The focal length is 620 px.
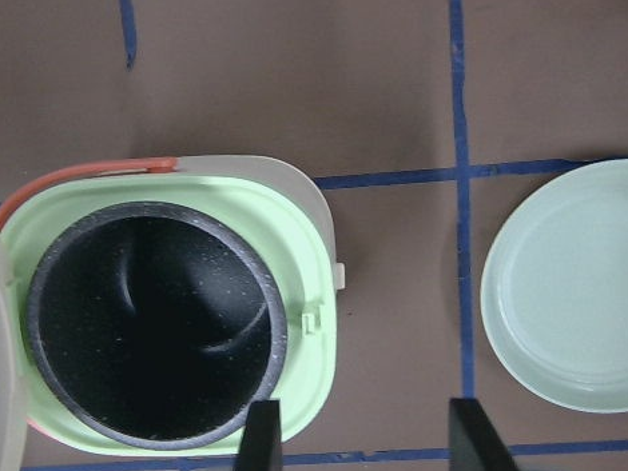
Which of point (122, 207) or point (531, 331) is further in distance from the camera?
point (531, 331)

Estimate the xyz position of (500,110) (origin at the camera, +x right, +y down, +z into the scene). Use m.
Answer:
(0.141, -0.095, 0.465)

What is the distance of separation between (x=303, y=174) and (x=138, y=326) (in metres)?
0.161

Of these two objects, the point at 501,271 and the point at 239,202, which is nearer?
the point at 239,202

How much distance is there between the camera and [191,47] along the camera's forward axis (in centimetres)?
46.7

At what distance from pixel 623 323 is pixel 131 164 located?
39.2 cm

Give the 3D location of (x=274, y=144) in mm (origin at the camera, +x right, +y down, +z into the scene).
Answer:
(-31, -71, 481)

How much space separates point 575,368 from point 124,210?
378mm

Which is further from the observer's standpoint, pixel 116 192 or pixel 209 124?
pixel 209 124

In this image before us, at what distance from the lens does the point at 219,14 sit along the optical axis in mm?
460

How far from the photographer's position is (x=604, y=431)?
52.3 centimetres

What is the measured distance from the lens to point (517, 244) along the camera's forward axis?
476 millimetres

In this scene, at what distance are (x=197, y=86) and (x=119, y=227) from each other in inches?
5.46

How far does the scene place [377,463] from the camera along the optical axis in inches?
21.39

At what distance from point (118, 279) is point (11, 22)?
22.0 cm

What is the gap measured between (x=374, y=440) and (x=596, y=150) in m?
0.299

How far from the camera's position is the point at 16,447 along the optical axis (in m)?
0.331

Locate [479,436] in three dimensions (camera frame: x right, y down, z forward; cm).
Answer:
(3.7, 4.5, 14.0)

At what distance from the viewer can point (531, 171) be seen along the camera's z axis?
475 mm

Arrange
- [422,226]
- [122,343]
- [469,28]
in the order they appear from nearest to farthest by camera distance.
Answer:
[122,343] → [469,28] → [422,226]

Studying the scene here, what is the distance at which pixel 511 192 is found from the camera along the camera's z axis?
480 mm

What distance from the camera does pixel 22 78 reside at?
0.480 meters

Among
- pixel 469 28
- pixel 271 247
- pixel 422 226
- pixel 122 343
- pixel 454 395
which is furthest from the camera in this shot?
pixel 454 395
